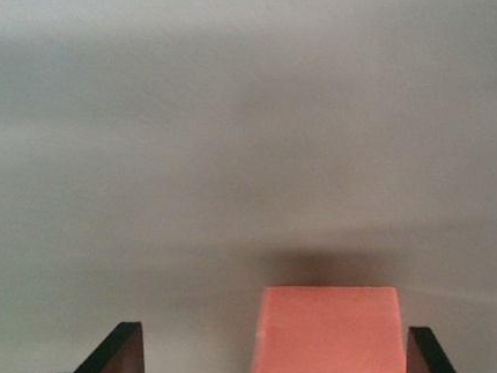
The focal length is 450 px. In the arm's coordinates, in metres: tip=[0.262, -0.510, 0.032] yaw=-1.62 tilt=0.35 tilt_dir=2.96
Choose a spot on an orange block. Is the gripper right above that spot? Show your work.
Orange block: at (326, 365)
Spot straight below the gripper: (285, 272)
Gap right in the image: about 0.018 m
Gap up in the image: about -0.009 m
Image right, in the arm's axes = (cos(yaw), sin(yaw)) = (cos(-1.62), sin(-1.62)) = (-0.049, -0.999)
Image up, in the arm's axes = (-sin(yaw), cos(yaw)) = (0.999, -0.049)
Move = gap right * image right + gap up * image up = 0.018 * (-0.049, -0.999) + (-0.009) * (0.999, -0.049) = (-0.010, -0.018) m
Target = tip + move = (0.262, -0.510) + (-0.010, -0.018) = (0.252, -0.528) m
Distance to move = sqrt((-0.010)^2 + (-0.018)^2) = 0.021 m
Lined up (within 0.02 m)? 0.021 >= 0.02, so no
